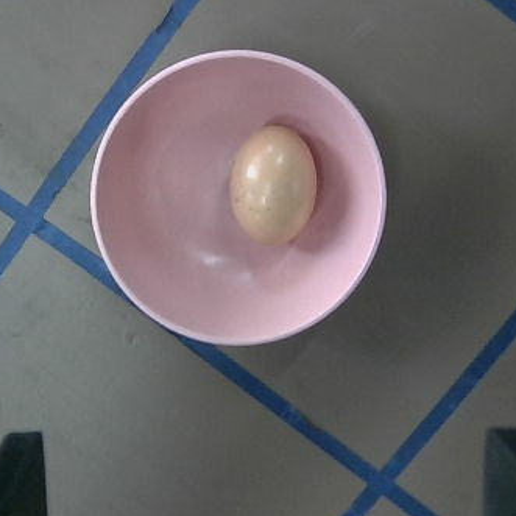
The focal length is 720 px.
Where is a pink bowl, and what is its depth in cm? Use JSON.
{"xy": [180, 256], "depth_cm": 37.3}
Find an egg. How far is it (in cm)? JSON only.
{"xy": [273, 173], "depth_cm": 36.3}
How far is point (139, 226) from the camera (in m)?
0.36
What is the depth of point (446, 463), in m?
0.39
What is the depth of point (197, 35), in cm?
37.8
